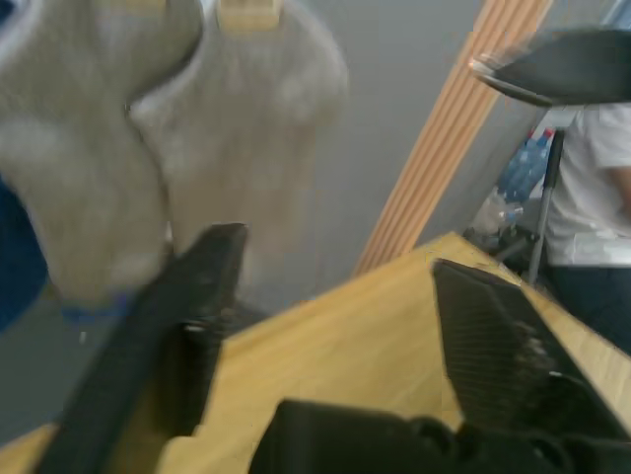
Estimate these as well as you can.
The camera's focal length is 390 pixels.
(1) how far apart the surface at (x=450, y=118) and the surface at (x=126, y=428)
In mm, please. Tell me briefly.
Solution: The surface at (x=450, y=118) and the surface at (x=126, y=428) are 355mm apart.
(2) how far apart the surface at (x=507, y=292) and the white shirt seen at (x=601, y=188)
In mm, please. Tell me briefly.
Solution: The surface at (x=507, y=292) and the white shirt seen at (x=601, y=188) are 1040mm apart.
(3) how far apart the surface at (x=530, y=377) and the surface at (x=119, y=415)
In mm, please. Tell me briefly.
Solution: The surface at (x=530, y=377) and the surface at (x=119, y=415) are 71mm apart.
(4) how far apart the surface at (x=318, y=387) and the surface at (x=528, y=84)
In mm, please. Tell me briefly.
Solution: The surface at (x=318, y=387) and the surface at (x=528, y=84) are 239mm apart.
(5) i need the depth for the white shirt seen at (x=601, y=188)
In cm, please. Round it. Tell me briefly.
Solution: The estimated depth of the white shirt seen at (x=601, y=188) from the camera is 90cm.
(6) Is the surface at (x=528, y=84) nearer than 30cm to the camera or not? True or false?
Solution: True
